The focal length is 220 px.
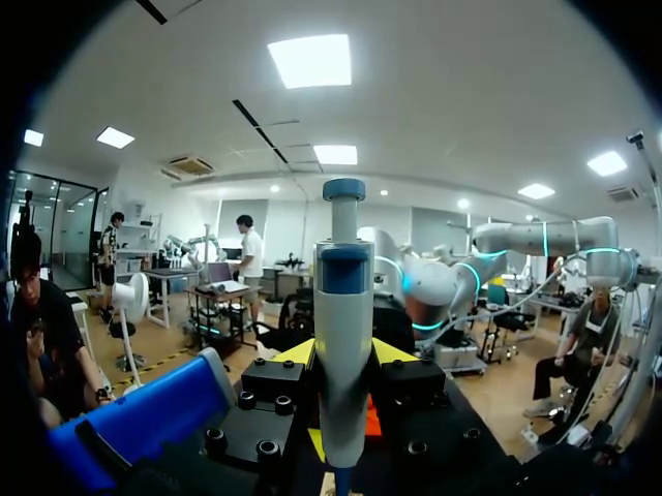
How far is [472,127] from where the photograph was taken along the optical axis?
69.00 inches

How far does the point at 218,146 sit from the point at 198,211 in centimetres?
323.7

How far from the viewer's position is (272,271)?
16.051 ft

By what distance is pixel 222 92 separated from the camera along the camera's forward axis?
1405mm

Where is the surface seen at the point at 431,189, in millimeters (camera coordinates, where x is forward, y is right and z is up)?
(3761, 1711, 1302)

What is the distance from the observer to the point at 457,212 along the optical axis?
201.10 inches

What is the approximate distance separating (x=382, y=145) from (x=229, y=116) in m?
1.96

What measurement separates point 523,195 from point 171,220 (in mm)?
7768

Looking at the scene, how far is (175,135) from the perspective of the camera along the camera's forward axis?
197.5 cm

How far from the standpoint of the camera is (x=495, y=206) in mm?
3930

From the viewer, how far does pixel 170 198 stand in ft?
12.74

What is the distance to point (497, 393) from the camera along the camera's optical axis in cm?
137.2

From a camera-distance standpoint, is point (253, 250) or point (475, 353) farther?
point (253, 250)

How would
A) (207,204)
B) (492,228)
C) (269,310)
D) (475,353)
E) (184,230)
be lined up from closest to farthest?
(492,228) → (475,353) → (269,310) → (184,230) → (207,204)

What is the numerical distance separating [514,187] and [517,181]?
0.31 meters

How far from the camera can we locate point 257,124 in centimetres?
211.4

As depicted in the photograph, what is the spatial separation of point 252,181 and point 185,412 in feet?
14.60

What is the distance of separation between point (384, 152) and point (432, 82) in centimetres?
155.9

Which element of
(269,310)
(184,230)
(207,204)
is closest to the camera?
(269,310)

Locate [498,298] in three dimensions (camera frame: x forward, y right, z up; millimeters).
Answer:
(2038, 1808, -458)

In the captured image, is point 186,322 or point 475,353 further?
point 186,322

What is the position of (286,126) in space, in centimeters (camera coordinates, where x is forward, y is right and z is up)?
(221.8, -65.6, 157.3)

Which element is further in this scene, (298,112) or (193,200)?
(193,200)
